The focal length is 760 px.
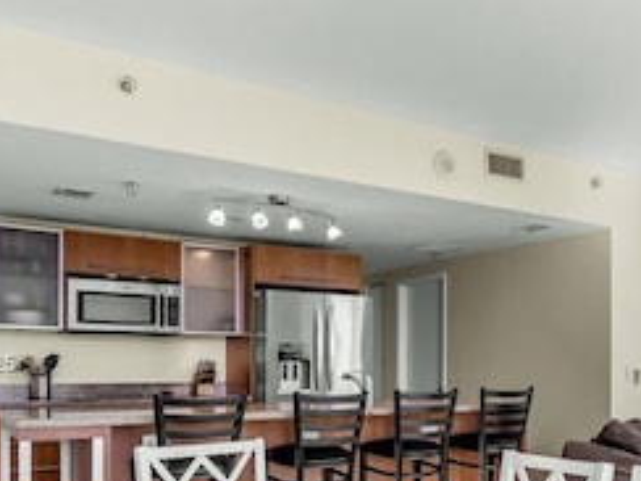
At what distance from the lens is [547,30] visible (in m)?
3.21

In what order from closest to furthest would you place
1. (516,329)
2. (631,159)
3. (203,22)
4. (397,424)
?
(203,22)
(397,424)
(631,159)
(516,329)

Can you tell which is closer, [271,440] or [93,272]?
[271,440]

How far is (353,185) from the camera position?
4.48 meters

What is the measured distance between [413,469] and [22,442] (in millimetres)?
2011

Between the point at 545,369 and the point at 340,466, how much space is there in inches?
88.8

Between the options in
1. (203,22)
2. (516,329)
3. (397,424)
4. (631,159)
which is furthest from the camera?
(516,329)

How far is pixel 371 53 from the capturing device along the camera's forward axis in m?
3.62

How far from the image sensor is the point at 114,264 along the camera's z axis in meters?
6.33

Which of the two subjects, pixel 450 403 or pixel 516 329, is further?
pixel 516 329

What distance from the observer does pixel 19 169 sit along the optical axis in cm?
471

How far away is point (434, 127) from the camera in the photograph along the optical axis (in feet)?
15.1

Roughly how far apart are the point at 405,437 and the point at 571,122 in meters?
2.06

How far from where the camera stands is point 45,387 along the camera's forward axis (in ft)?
20.4

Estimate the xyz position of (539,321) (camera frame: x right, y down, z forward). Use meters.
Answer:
(1.73, 0.63, 5.84)

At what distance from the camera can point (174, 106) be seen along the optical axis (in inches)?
157

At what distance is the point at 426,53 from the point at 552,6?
2.30 ft

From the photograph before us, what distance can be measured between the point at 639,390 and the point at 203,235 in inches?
150

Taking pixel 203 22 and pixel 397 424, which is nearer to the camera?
pixel 203 22

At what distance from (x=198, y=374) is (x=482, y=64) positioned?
4031mm

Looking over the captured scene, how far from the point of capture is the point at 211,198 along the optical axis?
17.4ft

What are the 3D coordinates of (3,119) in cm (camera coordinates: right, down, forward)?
(-122, -45, 367)

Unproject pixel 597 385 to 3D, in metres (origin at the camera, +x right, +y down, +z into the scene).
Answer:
(1.96, 1.01, 5.09)
